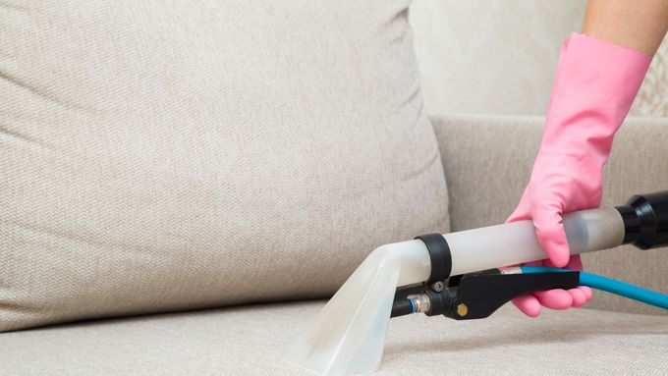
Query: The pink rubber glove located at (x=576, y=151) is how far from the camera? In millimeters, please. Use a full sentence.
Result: The distance between the lens and the pink rubber glove located at (x=576, y=151) is 1107mm.
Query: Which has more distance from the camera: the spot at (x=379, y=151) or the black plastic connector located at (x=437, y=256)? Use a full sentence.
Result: For the black plastic connector located at (x=437, y=256) versus the spot at (x=379, y=151), the deeper object is the spot at (x=379, y=151).
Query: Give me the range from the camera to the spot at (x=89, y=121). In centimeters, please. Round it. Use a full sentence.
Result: The depth of the spot at (x=89, y=121) is 111cm.
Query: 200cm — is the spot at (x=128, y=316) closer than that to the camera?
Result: Yes
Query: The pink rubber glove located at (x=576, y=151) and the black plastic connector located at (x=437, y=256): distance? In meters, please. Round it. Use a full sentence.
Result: A string stretched from the pink rubber glove located at (x=576, y=151) to the black plastic connector located at (x=437, y=256) would measure 0.19m.
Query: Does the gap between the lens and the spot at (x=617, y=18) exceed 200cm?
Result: No
